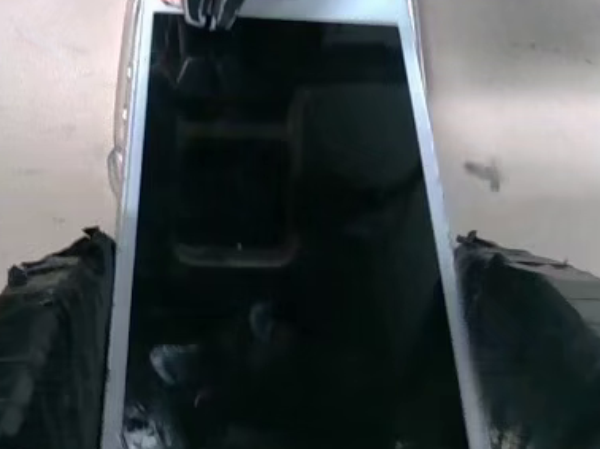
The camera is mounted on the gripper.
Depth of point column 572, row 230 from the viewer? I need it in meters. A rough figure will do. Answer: about 0.13 m
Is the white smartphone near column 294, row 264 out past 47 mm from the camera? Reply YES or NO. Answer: YES
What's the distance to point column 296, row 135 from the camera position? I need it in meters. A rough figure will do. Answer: about 0.11 m
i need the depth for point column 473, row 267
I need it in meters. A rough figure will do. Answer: about 0.10 m
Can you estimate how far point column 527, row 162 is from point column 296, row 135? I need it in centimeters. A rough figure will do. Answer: about 5 cm
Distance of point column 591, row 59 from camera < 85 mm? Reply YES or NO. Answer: NO
